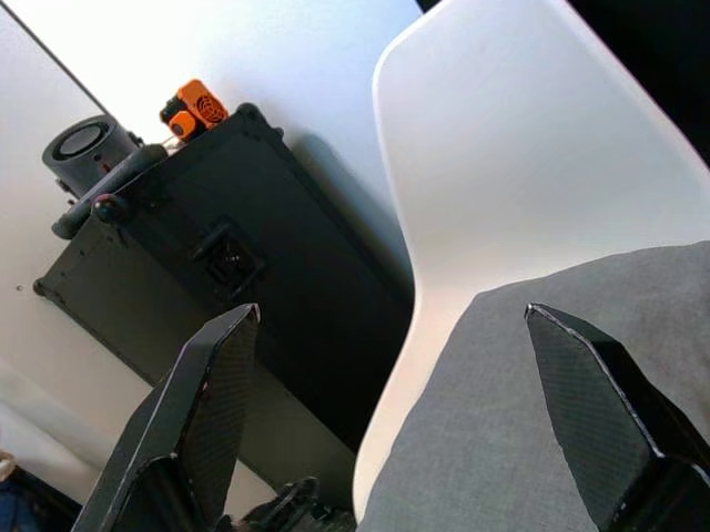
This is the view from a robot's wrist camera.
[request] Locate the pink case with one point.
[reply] No pink case in view, so I can't say.
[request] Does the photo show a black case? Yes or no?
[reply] Yes
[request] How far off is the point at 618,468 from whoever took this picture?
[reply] It's 7.5cm away.
